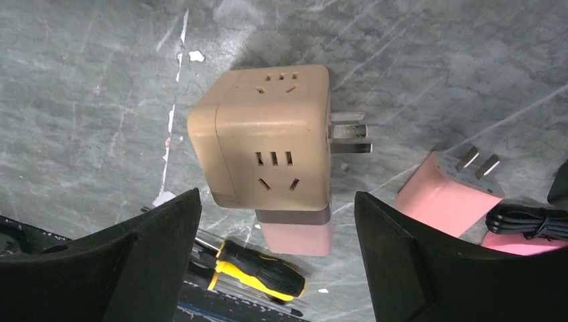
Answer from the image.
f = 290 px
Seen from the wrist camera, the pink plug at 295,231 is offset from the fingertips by 0.4 in to the right.
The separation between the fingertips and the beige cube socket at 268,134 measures 1.8 in.
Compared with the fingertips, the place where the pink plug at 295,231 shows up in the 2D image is lower.
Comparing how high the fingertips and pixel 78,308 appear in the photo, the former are higher.
